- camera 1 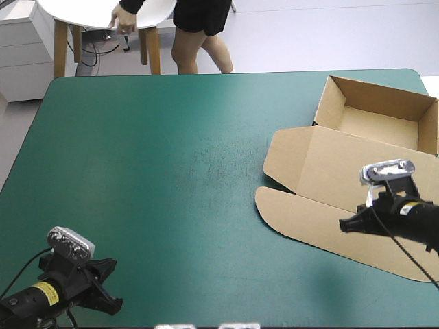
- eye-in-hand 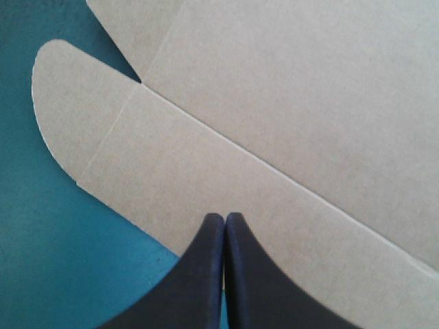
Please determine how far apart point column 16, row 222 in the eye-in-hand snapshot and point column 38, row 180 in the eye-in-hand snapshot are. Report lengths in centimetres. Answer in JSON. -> {"result_cm": 3.5}
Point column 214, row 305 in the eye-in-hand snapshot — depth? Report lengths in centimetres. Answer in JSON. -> {"result_cm": 6.8}
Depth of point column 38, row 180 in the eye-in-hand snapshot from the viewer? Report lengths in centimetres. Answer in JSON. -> {"result_cm": 27.2}
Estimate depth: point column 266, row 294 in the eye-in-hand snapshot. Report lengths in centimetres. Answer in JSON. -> {"result_cm": 7.2}
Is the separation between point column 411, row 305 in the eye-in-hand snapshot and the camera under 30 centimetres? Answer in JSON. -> {"result": true}
